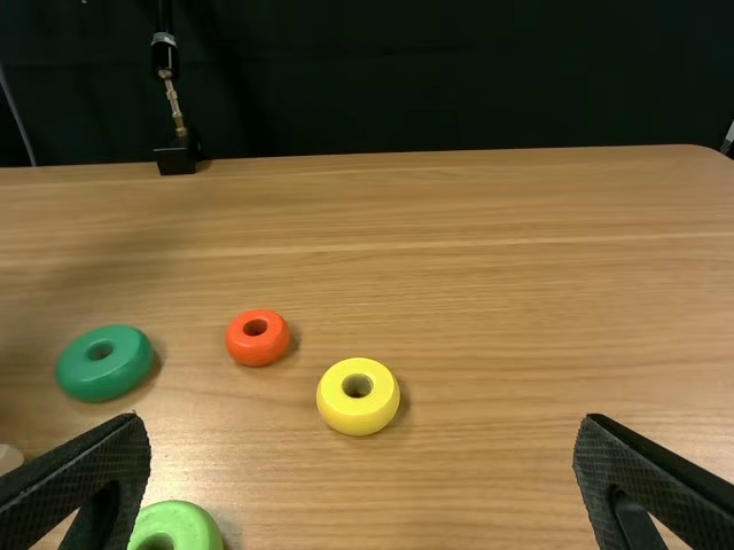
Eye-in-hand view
**Question:** Tell me which of point (243, 469) and point (569, 188) is more distant from the lens.
**Answer:** point (569, 188)

**Question:** Tell me which of point (358, 240) and point (36, 181) is more distant from the lens.
**Answer:** point (36, 181)

**Question:** Tell me which of point (416, 362) and point (672, 185) is more distant from the lens.
**Answer:** point (672, 185)

**Question:** What distance separates point (672, 185) from point (36, 181)? Answer in m.
**Answer:** approximately 0.772m

**Question:** Camera distance of point (539, 114)? Answer in m.
**Answer:** approximately 0.627m

**Question:** How distant is point (569, 188) from point (416, 362)? Answer in m.
**Answer:** approximately 0.322m

**Question:** Q: distance between point (358, 240) and point (243, 469)? Answer in m.
**Answer:** approximately 0.240m

